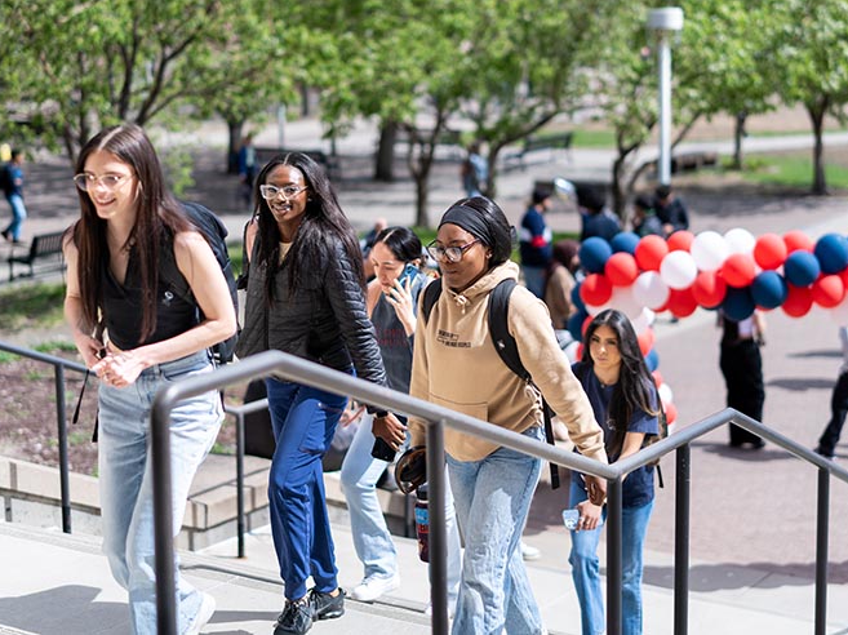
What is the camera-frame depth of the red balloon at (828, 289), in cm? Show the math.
Edge pixels: (810, 291), (845, 291)
Physical span parallel to the image plane ≈ 22.7 cm
Span in the image = 845 − 810 = 35 px
Focal length ≈ 1470 px
Distance = focal length × physical span ÷ span in the image = 1470 × 22.7 ÷ 35 = 953.4 cm
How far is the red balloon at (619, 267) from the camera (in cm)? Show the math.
Edge pixels: (604, 270), (639, 270)
Physical span parallel to the image plane ≈ 24.2 cm
Span in the image = 639 − 604 = 35 px
Distance = focal length × physical span ÷ span in the image = 1470 × 24.2 ÷ 35 = 1016.4 cm
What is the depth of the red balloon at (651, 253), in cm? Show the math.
Edge pixels: (651, 235), (651, 271)
Physical span parallel to the image plane ≈ 24.7 cm
Span in the image = 271 − 235 = 36 px
Distance = focal length × physical span ÷ span in the image = 1470 × 24.7 ÷ 36 = 1008.6 cm
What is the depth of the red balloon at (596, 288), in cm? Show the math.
Edge pixels: (579, 290), (613, 290)
Physical span parallel to the image plane ≈ 23.7 cm
Span in the image = 613 − 579 = 34 px
Distance = focal length × physical span ÷ span in the image = 1470 × 23.7 ÷ 34 = 1024.7 cm
